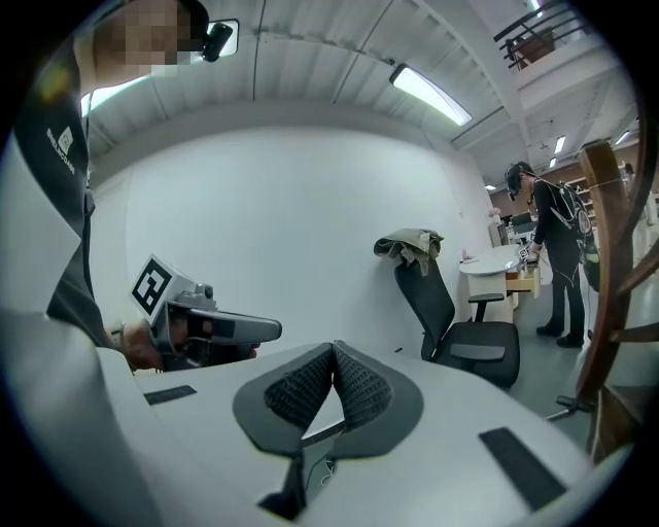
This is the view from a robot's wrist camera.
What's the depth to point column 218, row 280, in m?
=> I'd estimate 0.73 metres.
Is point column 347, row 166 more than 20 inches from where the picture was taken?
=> Yes.
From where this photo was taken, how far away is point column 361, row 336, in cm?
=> Estimated at 97 centimetres.
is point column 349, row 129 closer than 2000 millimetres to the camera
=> Yes.
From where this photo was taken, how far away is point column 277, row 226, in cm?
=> Maybe 87 centimetres.
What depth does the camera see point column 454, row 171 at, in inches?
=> Somewhere near 69 inches.
